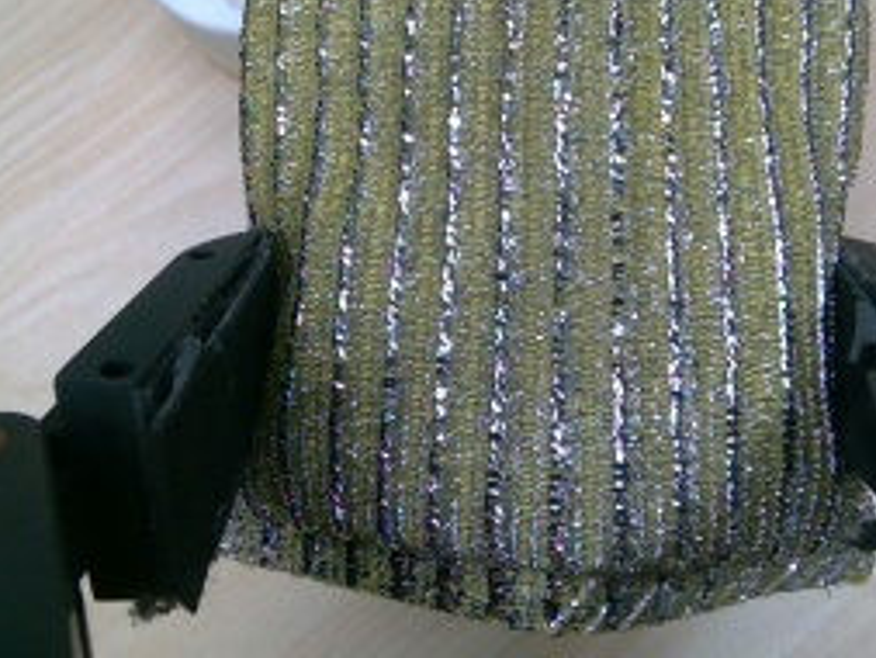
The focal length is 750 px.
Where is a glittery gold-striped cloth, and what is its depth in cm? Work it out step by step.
Position in the image: (559, 12)
Edge pixels: (278, 228), (836, 228)
Span in the image = 836 - 278 = 558 px
True span ≈ 6.5 cm
Distance from the camera = focal length · true span / span in the image = 750 · 6.5 / 558 = 8.7 cm
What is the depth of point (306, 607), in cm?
15.0
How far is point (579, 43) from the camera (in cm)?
8.6
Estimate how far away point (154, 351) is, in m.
0.07
